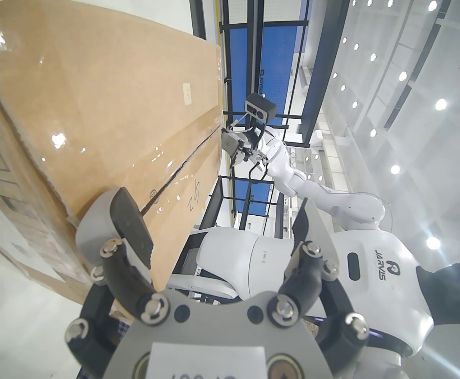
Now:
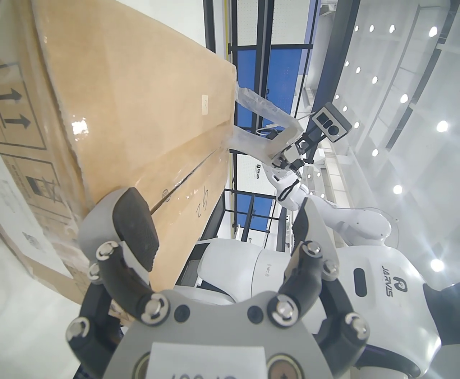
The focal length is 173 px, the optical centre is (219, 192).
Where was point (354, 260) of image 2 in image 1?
[348, 244]
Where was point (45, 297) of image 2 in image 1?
[44, 298]
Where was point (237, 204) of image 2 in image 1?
[235, 190]
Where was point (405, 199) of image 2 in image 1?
[402, 179]
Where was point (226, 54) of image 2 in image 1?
[217, 33]
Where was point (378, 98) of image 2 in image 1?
[376, 76]
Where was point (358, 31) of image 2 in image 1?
[355, 5]
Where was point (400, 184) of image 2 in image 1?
[397, 164]
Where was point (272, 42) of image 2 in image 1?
[265, 19]
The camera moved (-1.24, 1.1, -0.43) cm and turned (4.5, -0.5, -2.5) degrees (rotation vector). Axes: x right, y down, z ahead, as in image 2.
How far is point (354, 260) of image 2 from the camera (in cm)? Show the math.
In image 1: (348, 244)
Lens distortion: too large to triangulate
Depth by eye ≈ 42.5 cm
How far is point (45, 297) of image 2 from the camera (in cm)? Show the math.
In image 1: (44, 298)
Lens distortion: too large to triangulate
Depth by eye ≈ 21.1 cm
